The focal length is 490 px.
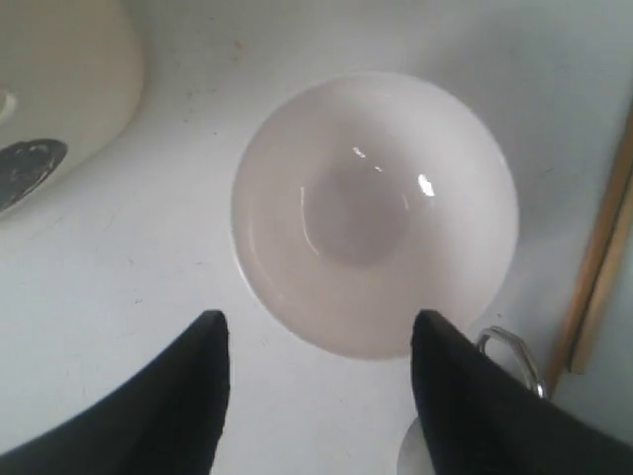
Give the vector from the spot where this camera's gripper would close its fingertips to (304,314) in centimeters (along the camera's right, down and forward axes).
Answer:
(-0.7, 1.6, 11.7)

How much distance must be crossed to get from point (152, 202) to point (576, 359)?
22.1cm

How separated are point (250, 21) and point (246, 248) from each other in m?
0.113

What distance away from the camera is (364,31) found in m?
0.249

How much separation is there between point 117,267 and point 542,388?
0.702ft

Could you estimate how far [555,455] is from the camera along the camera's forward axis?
0.063 metres

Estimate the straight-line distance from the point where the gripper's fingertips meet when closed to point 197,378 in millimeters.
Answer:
37

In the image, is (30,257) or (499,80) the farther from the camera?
(499,80)

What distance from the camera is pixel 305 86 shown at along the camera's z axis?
0.801 feet

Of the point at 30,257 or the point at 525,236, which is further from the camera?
the point at 525,236

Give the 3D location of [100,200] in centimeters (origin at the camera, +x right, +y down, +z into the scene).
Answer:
(-10.1, -0.7, 23.1)

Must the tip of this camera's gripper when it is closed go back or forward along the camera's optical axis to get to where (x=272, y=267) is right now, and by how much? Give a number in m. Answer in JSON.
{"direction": "forward", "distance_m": 0.117}

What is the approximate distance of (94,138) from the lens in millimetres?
204

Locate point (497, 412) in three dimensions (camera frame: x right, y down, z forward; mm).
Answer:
(28, 30, 75)

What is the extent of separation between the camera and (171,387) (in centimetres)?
8.2

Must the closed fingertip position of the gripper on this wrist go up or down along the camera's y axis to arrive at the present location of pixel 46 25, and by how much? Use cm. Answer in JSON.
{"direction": "up", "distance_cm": 8.0}

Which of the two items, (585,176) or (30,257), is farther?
(585,176)

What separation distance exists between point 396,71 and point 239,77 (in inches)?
3.11

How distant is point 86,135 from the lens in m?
0.196

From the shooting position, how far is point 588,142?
25.4 cm

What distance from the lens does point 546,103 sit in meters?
0.254

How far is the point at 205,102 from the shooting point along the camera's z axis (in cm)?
23.9

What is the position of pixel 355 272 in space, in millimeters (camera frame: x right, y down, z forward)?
(20, 28, 240)

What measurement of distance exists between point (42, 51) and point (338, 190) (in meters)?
0.143

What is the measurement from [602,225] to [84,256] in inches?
10.05
